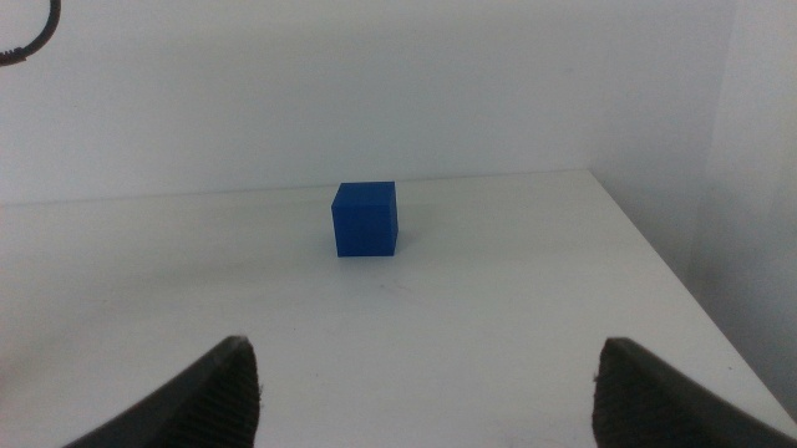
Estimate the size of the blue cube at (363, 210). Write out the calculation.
Real size ≈ 6.6 cm
Endpoints: (363, 183), (365, 255)
Apparent size = √((365 − 363)² + (255 − 183)²) = 72 px
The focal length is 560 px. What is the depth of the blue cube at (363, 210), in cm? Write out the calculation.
Depth = focal length × real size / apparent size = 560 × 6.6 / 72 = 51.3 cm
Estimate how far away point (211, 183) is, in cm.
66.5
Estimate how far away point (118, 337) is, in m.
0.414
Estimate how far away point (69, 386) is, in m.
0.369
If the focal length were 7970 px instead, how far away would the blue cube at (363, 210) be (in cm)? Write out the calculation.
Depth = focal length × real size / apparent size = 7970 × 6.6 / 72 = 730.6 cm
